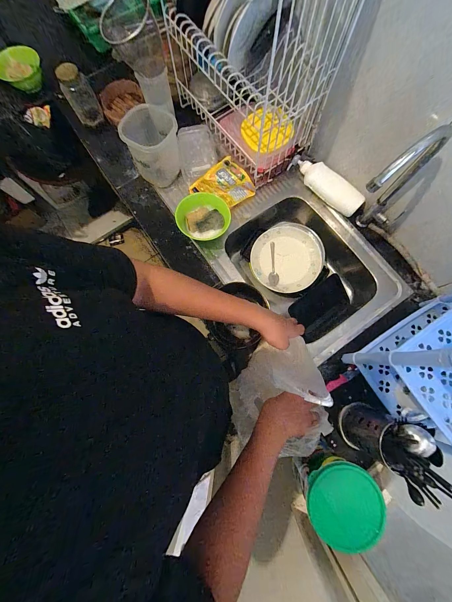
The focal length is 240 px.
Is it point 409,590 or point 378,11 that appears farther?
point 378,11

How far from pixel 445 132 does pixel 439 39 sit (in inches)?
7.18

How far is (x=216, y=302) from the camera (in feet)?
1.48

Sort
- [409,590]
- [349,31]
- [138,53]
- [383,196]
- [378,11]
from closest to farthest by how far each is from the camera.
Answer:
1. [409,590]
2. [378,11]
3. [349,31]
4. [383,196]
5. [138,53]

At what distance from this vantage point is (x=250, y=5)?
1.654ft

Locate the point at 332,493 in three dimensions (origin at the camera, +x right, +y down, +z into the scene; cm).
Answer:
(19.1, 34.7, 43.0)

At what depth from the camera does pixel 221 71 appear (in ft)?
1.79

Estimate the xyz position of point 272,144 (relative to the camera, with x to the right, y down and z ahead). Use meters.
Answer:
(0.129, -0.439, 0.668)

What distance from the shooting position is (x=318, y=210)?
2.510 ft

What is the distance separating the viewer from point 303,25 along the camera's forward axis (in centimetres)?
44.3

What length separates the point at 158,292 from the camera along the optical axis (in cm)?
41.8

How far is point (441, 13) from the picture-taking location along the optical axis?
0.40 metres

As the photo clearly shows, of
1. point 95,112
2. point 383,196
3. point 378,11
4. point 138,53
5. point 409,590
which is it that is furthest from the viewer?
point 95,112

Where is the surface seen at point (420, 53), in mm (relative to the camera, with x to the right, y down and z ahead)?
(362, -461, 443)

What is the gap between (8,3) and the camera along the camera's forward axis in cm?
96.2

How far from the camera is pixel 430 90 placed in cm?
47.8

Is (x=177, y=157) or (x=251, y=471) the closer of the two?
(x=251, y=471)

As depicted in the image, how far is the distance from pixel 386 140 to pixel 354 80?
0.514ft

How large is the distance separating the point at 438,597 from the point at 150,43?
4.284 feet

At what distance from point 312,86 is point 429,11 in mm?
215

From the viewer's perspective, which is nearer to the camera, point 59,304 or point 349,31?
point 59,304

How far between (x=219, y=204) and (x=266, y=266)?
239mm

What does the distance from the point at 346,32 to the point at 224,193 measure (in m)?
0.42
